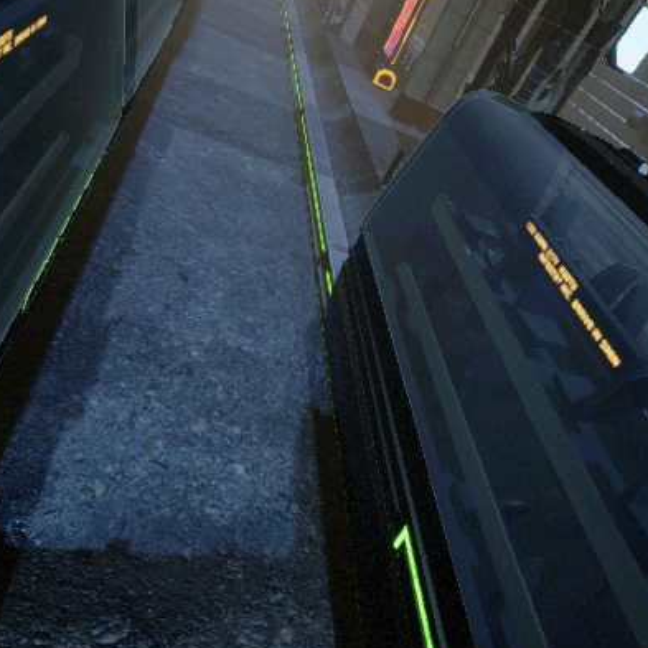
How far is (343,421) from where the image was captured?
780 centimetres

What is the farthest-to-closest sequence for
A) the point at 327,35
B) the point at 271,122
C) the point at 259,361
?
1. the point at 327,35
2. the point at 271,122
3. the point at 259,361

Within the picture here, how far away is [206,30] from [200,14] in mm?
2371

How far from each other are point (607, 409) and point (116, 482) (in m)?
6.19

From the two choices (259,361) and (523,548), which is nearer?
(523,548)

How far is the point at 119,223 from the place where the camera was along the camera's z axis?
37.4ft

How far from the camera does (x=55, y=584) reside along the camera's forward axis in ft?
21.3

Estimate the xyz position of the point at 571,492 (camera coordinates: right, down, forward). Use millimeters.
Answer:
(1849, 1234, 3893)

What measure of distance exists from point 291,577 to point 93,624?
2374mm

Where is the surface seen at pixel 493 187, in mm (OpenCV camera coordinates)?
(2224, -1794, 6551)

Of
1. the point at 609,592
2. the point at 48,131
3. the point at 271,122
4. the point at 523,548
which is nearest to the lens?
the point at 609,592

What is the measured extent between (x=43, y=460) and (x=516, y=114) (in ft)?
26.1

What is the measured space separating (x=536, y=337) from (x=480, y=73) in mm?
11760

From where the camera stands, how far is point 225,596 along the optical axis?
23.1ft

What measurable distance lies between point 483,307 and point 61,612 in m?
5.61

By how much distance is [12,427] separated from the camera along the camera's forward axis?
24.7 feet

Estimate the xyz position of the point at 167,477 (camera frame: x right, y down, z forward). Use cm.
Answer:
(-214, 209, 785)

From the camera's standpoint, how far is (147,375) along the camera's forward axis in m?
8.94

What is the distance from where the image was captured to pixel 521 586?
414 centimetres

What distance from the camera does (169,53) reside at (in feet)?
64.5

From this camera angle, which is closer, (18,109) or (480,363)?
(18,109)

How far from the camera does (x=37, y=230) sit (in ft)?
18.5

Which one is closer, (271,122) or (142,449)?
(142,449)
